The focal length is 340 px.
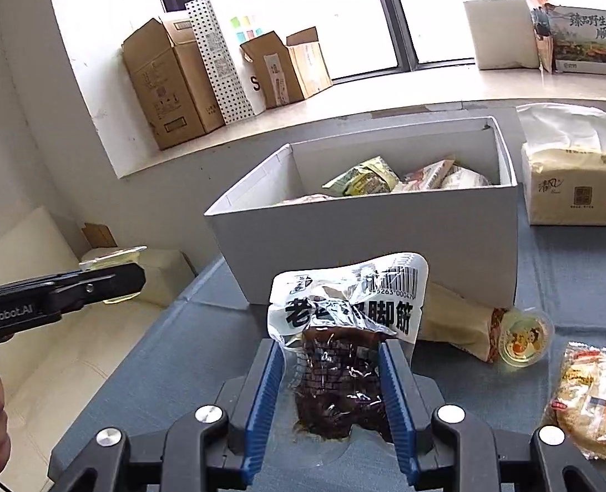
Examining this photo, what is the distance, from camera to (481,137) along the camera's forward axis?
14.21 inches

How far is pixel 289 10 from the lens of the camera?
0.952 meters

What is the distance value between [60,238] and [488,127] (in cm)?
140.7

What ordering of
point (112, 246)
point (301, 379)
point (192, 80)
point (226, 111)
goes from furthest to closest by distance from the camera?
1. point (112, 246)
2. point (226, 111)
3. point (192, 80)
4. point (301, 379)

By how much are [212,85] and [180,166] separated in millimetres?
303

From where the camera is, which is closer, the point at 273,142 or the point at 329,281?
the point at 329,281

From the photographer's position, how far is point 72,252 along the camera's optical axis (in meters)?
1.149

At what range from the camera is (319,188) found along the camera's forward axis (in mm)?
501

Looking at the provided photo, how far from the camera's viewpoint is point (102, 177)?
0.936 m

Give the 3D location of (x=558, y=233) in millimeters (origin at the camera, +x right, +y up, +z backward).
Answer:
(291, 18, -311)

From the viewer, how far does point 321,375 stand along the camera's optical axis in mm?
114

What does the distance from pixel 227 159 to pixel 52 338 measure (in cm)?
100.1

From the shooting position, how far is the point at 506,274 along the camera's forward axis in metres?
0.239

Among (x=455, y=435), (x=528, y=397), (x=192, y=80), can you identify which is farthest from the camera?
(x=192, y=80)

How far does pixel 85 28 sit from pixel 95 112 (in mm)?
291

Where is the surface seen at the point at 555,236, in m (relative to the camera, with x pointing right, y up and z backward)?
(0.283, 0.014, -0.308)

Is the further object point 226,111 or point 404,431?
point 226,111

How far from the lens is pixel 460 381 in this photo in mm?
221

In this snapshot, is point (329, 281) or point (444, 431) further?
point (329, 281)

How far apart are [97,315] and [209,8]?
106.9 cm

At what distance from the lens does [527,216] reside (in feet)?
1.167

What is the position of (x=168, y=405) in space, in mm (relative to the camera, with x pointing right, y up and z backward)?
(-135, -155, -294)

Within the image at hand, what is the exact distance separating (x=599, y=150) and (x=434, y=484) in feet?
1.346
